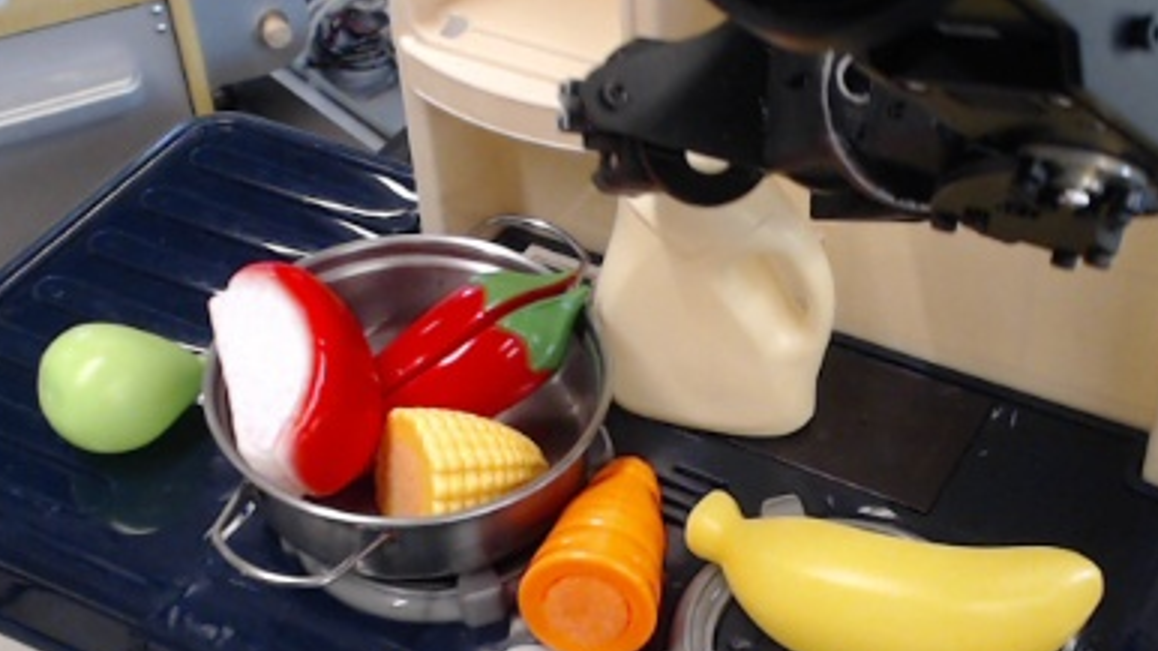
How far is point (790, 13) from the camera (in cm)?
20.1
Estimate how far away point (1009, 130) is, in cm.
25.8
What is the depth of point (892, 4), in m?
0.20
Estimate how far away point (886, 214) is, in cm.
40.8
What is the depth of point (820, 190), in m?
0.37
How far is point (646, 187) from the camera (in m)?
0.38
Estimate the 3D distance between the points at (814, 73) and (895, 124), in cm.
3.8
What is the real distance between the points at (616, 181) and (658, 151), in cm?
1.2
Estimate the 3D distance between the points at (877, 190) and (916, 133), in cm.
2.6
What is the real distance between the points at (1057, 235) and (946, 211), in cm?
1.9
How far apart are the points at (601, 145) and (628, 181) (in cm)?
1.7
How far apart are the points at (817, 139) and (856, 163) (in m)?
0.02
